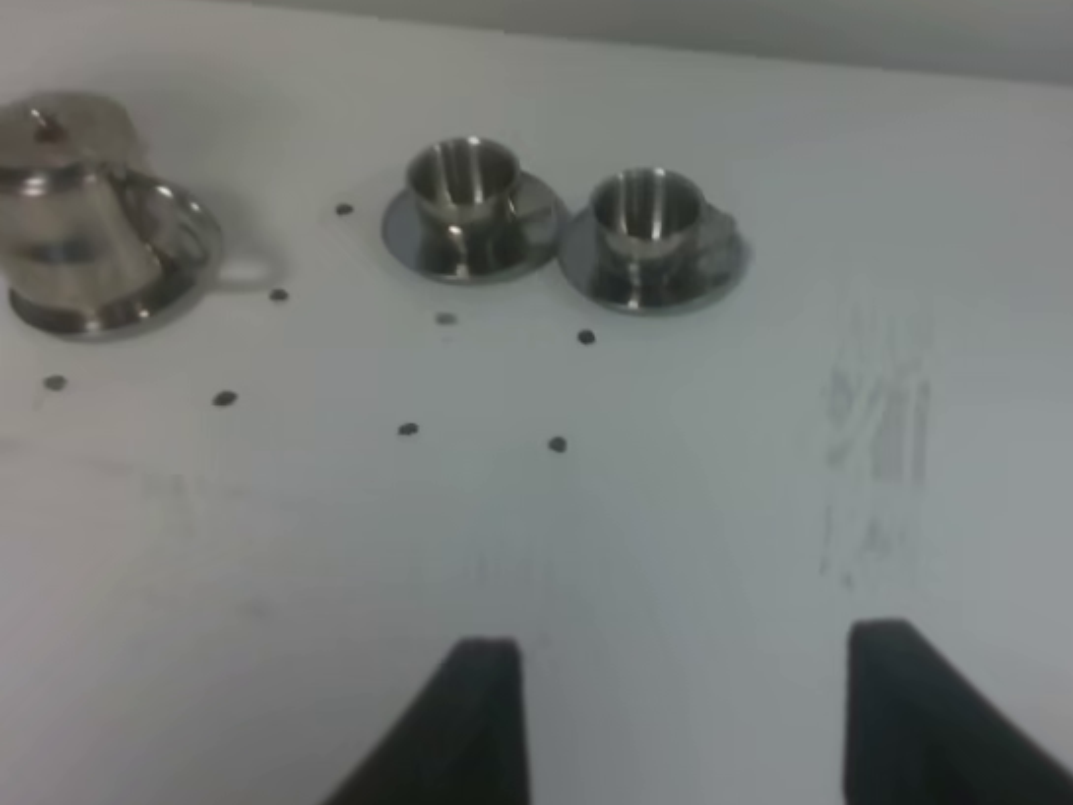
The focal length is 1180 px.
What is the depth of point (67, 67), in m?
0.749
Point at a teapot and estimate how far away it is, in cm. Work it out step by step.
Location: (69, 211)
Endpoints: (113, 101), (113, 331)
Size in the image = 331 - 101 = 230 px
True size: about 10.7 cm
Depth = focal length * true size / size in the image = 1180 * 10.7 / 230 = 54.9 cm
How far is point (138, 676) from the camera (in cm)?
44.2
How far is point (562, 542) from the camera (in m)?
0.485
